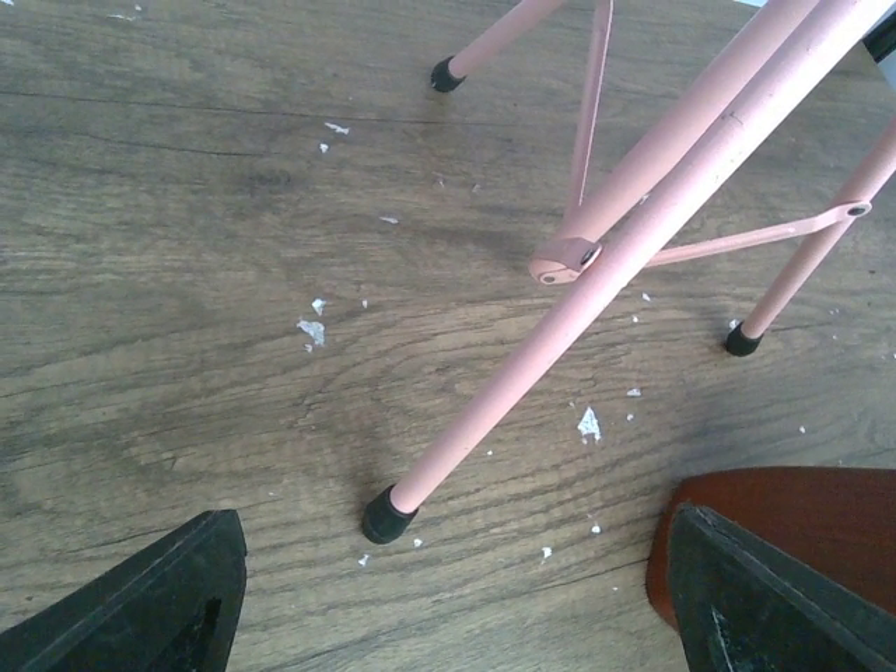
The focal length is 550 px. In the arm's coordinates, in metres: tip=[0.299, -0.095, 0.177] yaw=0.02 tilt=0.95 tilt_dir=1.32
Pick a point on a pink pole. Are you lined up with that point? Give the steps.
Pink pole: pixel (835, 24)
Spot straight below the gripper: (325, 585)
Offset right in the image ≈ 0.076 m
Offset up in the image ≈ 0.109 m
Image right, in the arm's axes = (cos(yaw), sin(yaw)) = (cos(0.02), sin(0.02)) = (1.000, 0.020)
Image up, in the arm's axes = (-sin(yaw), cos(yaw)) = (-0.020, 1.000)
Move = offset right × image right + offset up × image up = 0.076 × (1.000, 0.020) + 0.109 × (-0.020, 1.000) = (0.074, 0.111) m
Target = tip + move = (0.299, -0.095) + (0.074, 0.111) = (0.373, 0.016) m
Distance to move = √(0.074² + 0.111²) = 0.133 m
Lined up (within 0.02 m)? 0.133 ≥ 0.02, so no
